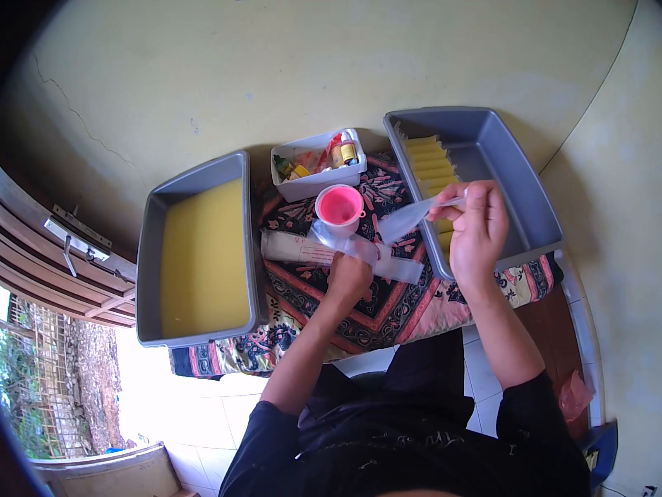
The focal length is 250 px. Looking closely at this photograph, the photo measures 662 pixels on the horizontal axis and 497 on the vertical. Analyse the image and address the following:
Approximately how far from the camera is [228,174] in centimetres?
55.3

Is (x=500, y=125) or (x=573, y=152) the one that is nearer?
(x=500, y=125)

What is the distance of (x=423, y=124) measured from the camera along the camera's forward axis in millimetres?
505

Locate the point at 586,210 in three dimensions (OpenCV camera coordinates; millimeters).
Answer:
(960, -162, 582)

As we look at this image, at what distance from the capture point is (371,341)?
0.45 metres

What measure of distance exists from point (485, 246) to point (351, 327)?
12.21 inches

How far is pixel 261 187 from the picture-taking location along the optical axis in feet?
1.95

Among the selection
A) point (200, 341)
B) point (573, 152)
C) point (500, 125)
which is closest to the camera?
point (200, 341)

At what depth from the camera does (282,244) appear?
1.728 ft

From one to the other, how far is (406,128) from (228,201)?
0.45m

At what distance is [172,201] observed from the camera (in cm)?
57.7

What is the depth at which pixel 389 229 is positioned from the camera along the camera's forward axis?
39.2 centimetres

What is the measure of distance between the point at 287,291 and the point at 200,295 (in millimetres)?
188

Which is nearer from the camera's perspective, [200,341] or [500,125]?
[200,341]

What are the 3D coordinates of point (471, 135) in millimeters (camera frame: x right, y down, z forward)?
(358, -303, 545)

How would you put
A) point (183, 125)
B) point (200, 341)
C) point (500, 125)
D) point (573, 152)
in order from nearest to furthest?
point (200, 341), point (183, 125), point (500, 125), point (573, 152)

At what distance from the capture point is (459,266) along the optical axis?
247 mm

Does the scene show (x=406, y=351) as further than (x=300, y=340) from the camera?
Yes

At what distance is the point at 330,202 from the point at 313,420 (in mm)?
477

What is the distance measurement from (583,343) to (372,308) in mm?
1021

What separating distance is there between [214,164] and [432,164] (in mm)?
489

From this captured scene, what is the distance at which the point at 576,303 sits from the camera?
68.6 cm

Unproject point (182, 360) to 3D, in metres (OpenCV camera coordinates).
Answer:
(-0.359, 0.255, 0.480)
